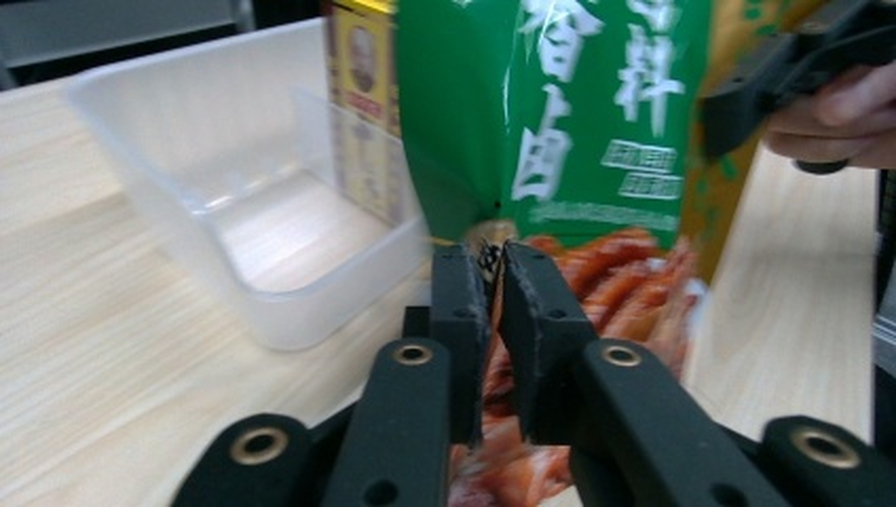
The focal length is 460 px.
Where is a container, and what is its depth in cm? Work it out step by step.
Position in the image: (212, 119)
Endpoints: (185, 49), (357, 313)
Apparent span = √((357 − 185)² + (313 − 49)²) = 315 px
True span ≈ 16.4 cm
Depth = focal length × true span ÷ apparent span = 460 × 16.4 ÷ 315 = 23.9 cm
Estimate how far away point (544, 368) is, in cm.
7.7
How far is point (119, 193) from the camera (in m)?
0.286
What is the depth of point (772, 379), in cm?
23.4
